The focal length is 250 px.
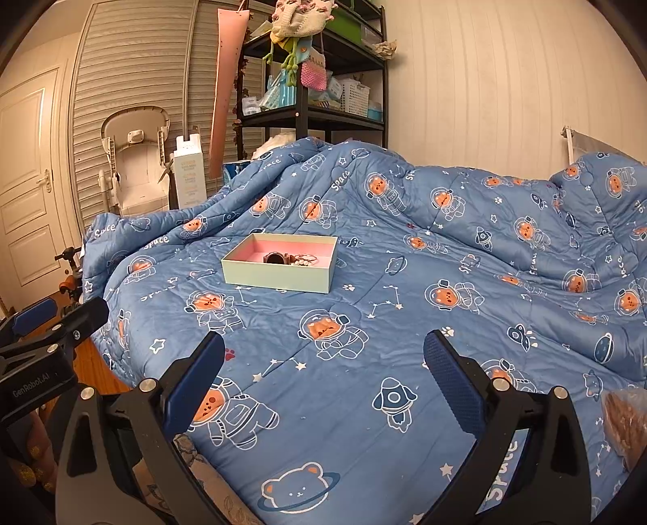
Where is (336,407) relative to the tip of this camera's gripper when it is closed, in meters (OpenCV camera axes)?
(0.012, 0.113, 0.092)

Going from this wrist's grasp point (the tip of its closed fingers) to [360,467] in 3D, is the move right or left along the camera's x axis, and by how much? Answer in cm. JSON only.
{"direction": "right", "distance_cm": 3.1}

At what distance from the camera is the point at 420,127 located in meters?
1.295

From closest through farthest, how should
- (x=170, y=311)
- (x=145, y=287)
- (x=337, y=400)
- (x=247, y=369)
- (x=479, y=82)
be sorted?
(x=337, y=400)
(x=247, y=369)
(x=170, y=311)
(x=145, y=287)
(x=479, y=82)

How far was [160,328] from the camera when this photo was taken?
0.305 meters

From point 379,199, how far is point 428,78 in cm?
114.9

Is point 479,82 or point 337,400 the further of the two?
point 479,82

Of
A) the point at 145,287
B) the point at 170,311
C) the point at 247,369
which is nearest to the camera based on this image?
the point at 247,369

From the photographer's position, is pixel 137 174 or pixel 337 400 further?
pixel 137 174

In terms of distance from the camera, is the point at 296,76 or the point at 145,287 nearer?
the point at 145,287

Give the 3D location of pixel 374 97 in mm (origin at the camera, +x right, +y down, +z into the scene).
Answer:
(345, -1090, 1372)

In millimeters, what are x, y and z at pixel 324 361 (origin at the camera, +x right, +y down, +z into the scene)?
(2, 122, 284)

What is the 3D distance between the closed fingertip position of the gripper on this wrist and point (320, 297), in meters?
0.283

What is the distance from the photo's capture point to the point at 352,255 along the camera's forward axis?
0.561 meters

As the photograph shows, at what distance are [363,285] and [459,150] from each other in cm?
124.6

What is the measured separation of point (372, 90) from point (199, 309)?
1.667 meters

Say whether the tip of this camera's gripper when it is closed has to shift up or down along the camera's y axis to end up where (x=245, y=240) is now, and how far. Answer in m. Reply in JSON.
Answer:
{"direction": "up", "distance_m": 0.080}

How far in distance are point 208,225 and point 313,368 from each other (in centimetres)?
51.7

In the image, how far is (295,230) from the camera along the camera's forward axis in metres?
0.669

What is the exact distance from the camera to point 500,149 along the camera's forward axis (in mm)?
1019

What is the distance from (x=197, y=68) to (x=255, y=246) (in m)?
1.767

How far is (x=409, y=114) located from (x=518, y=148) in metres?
0.706

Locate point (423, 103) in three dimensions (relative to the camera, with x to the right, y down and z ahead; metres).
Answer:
(0.615, -0.964, 1.214)

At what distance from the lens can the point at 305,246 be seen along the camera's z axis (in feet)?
1.817

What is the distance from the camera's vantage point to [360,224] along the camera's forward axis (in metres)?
0.665

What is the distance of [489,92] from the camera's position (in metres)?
0.916

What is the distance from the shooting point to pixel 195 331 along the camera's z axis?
31.1 cm
